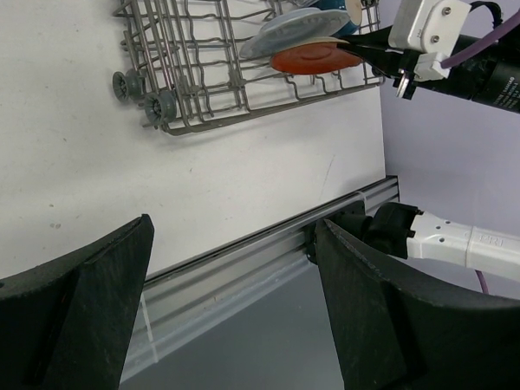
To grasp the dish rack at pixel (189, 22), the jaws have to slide left.
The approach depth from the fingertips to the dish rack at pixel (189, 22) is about 34.0cm.
